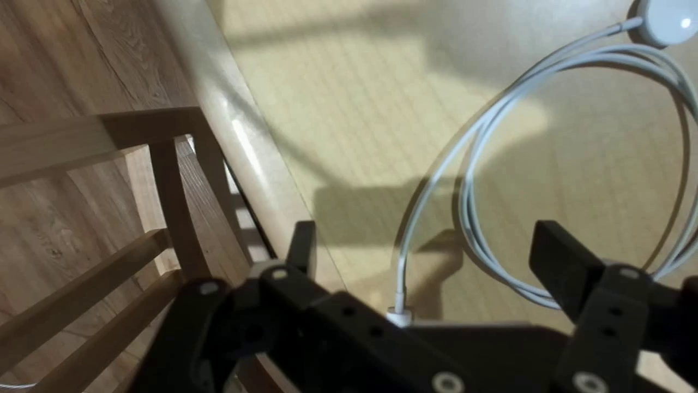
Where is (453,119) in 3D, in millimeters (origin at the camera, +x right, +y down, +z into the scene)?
(46, -35, 181)

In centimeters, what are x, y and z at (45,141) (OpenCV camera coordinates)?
(-20.2, -3.7, 26.4)

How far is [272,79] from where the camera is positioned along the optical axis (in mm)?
173

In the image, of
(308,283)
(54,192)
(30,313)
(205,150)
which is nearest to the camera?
(308,283)

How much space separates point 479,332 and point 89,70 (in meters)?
1.040

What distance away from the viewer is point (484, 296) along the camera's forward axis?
200mm

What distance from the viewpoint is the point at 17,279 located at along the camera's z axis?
3.187 feet

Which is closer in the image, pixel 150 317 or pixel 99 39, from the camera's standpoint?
pixel 150 317

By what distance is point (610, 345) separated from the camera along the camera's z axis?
8.0 cm

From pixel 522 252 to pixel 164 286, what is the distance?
0.337 m

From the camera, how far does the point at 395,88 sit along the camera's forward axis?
177 millimetres

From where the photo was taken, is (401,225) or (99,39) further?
(99,39)

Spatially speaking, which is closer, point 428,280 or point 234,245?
point 428,280

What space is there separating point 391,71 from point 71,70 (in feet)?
3.180

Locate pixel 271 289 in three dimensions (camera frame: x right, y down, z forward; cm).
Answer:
(-2.2, 2.5, 10.8)

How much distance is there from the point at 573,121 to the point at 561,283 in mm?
85

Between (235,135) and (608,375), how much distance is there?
0.514 feet

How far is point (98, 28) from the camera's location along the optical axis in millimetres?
861

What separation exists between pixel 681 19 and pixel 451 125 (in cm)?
10.8

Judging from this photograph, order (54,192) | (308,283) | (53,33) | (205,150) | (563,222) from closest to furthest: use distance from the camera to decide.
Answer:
(308,283)
(563,222)
(205,150)
(53,33)
(54,192)

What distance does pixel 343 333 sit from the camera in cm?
8.4

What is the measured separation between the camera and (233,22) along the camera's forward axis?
0.549 feet

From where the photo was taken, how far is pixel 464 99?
18.0 cm
